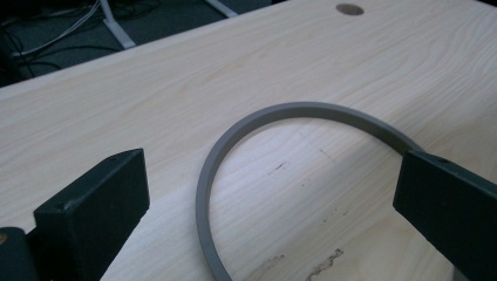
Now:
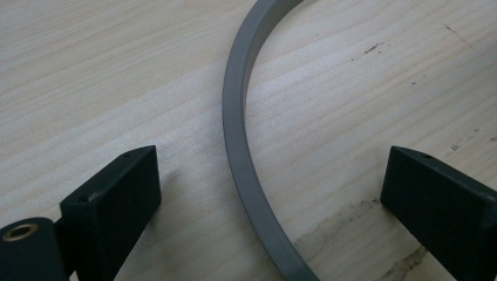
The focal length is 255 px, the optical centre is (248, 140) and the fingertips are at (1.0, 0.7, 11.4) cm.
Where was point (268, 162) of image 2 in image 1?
[222, 239]
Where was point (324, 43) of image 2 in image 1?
[253, 165]
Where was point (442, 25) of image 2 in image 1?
[318, 149]
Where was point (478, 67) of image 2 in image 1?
[337, 173]
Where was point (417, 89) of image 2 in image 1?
[304, 188]
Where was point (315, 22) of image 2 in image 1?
[248, 152]
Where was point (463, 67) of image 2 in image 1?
[329, 173]
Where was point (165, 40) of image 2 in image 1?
[160, 169]
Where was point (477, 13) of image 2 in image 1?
[336, 141]
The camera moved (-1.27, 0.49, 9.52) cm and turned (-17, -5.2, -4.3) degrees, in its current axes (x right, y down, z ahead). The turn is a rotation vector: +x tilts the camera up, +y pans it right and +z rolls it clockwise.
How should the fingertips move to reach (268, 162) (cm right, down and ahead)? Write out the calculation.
Match in image 1: (222, 239)
Lens distortion: small
With the camera's turn undone = (222, 239) rotated by (17, 5.2, 4.3) degrees = (242, 157)
Disparity in x = 242 - 268 = -26 px
Pixels from centre = 242 - 248 = -6 px
Depth = (focal length * move right - pixels from centre * move ahead) / disparity = (255 * (-1.27) - (-6) * 9.52) / (-26) = (-323.85 - (-57.12)) / (-26) = -266.73 / (-26) = 10.3 cm
Right of the camera = (x - centre x) * depth / focal length = (268 - 248) * 10.3 / 255 = 0.8 cm
Down from the camera = (y - centre y) * depth / focal length = (162 - 140) * 10.3 / 255 = 0.9 cm
Offset = (right, down, depth) - fingertips = (0.8, 0.9, 10.3) - (1.0, 0.7, 11.4) = (-0.2, 0.2, -1.1) cm
Would the fingertips close on that exact spot? yes
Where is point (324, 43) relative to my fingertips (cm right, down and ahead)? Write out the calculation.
Match in image 1: (253, 165)
Lens distortion: small
With the camera's turn undone = (253, 165) rotated by (17, 5.2, 4.3) degrees = (278, 90)
Disparity in y = 90 - 43 = 47 px
Pixels from centre = 90 - 140 = -50 px
Depth = (focal length * move down - pixels from centre * move ahead) / disparity = (255 * 0.49 - (-50) * 9.52) / 47 = (124.95 - (-476)) / 47 = 600.95 / 47 = 12.8 cm
Right of the camera = (x - centre x) * depth / focal length = (324 - 248) * 12.8 / 255 = 3.8 cm
Down from the camera = (y - centre y) * depth / focal length = (43 - 140) * 12.8 / 255 = -4.9 cm
Offset = (right, down, depth) - fingertips = (3.8, -4.9, 12.8) - (1.0, 0.7, 11.4) = (2.8, -5.6, 1.4) cm
Would the fingertips close on that exact spot? no
